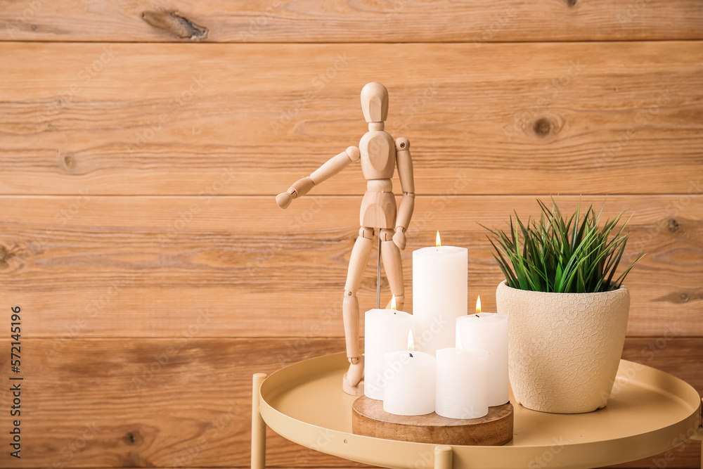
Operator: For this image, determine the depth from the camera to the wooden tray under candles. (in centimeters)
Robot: Roughly 82.4 cm.
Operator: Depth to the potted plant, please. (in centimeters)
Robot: Roughly 90.3 cm.
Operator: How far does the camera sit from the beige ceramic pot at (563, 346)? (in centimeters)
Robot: Roughly 90.9 cm.
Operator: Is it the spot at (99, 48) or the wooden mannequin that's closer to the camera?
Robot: The wooden mannequin.
